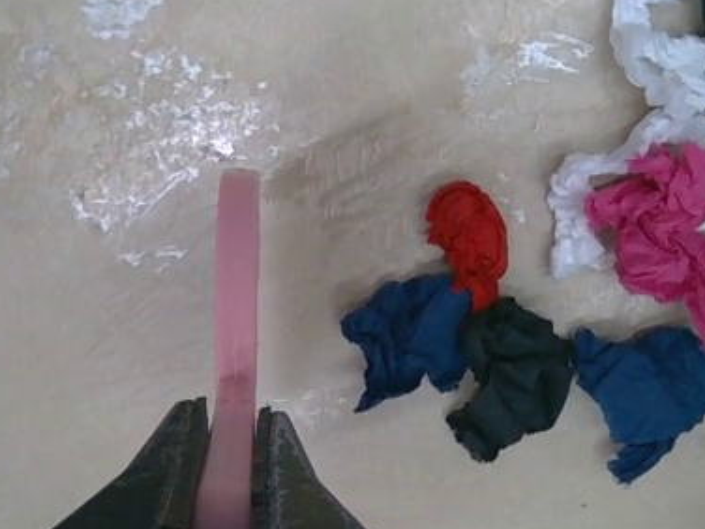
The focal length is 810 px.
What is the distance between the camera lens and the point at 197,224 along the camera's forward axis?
12.47 inches

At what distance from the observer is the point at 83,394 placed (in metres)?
0.339

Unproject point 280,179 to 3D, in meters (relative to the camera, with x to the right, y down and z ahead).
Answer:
(-0.028, -0.033, 0.309)

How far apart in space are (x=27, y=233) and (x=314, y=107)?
13.0 cm

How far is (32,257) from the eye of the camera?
1.068 ft

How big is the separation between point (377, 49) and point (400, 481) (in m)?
0.173

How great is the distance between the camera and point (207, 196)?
314mm

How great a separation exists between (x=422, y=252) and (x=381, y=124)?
0.051 metres

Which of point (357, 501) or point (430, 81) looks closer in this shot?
point (430, 81)

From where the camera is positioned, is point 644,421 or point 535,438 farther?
point 535,438

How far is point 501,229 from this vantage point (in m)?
0.298

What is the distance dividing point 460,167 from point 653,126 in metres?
0.066

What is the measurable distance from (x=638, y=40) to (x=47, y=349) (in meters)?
0.257

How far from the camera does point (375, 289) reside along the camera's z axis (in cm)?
31.7

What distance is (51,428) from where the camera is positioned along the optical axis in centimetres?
34.5

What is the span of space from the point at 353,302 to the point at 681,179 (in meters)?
0.124

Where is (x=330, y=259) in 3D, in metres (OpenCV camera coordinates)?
(-0.009, -0.002, 0.315)

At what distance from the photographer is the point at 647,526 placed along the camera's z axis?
1.088ft

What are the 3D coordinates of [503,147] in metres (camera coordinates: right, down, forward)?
(0.054, -0.042, 0.300)

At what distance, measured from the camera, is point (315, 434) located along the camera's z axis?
333mm

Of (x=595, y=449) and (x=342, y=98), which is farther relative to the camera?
(x=595, y=449)
